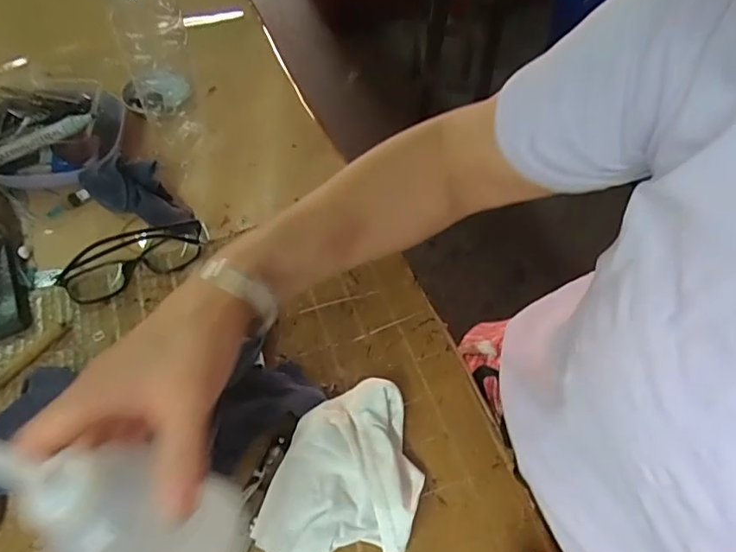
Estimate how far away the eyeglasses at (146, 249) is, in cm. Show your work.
Edge pixels: (54, 284), (202, 223)
Actual size ≈ 14.5 cm
Size in the image = √((202 − 54)² + (284 − 223)²) = 160 px
Focal length ≈ 530 px
Depth = focal length × actual size / size in the image = 530 × 14.5 / 160 = 48.0 cm
